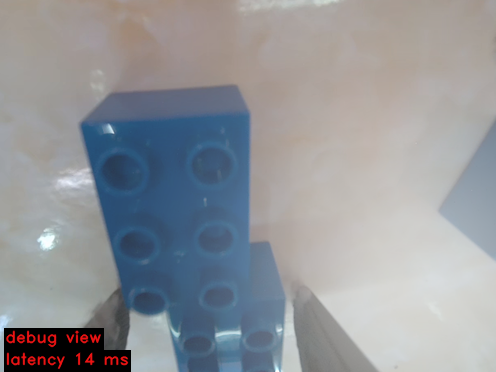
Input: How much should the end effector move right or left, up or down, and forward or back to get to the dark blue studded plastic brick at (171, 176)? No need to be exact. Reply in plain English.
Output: Approximately 1 cm left, 6 cm up and 2 cm back.
